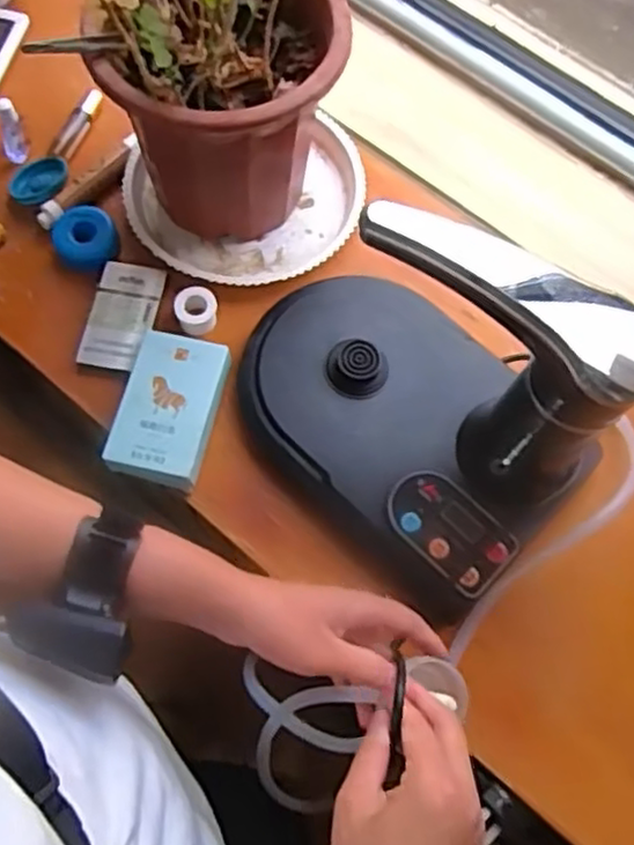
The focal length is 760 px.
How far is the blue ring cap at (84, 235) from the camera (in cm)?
67.5
